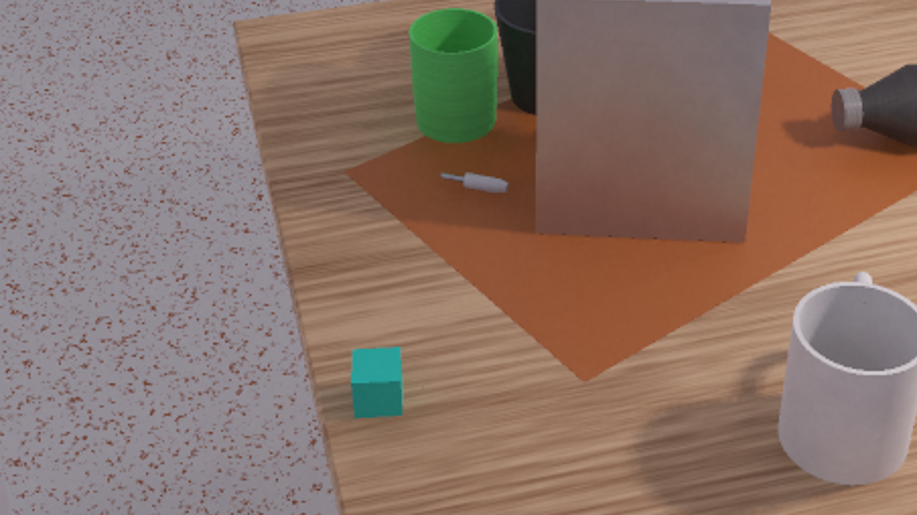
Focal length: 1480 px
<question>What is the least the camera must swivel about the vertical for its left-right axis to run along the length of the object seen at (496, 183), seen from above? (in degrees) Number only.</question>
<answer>19</answer>
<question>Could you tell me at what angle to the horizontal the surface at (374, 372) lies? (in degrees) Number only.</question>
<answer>2</answer>
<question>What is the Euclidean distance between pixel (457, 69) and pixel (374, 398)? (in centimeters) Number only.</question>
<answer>27</answer>
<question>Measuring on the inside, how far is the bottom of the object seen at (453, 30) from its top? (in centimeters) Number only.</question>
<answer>7</answer>
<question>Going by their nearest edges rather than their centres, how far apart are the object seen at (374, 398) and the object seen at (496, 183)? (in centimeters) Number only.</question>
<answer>18</answer>
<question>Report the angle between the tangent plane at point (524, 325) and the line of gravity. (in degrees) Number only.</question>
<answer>89</answer>
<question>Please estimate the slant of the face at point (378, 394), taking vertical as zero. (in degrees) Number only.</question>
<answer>0</answer>
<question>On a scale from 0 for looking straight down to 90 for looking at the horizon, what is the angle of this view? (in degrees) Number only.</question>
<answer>50</answer>
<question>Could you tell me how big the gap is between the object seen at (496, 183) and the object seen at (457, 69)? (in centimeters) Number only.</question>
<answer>4</answer>
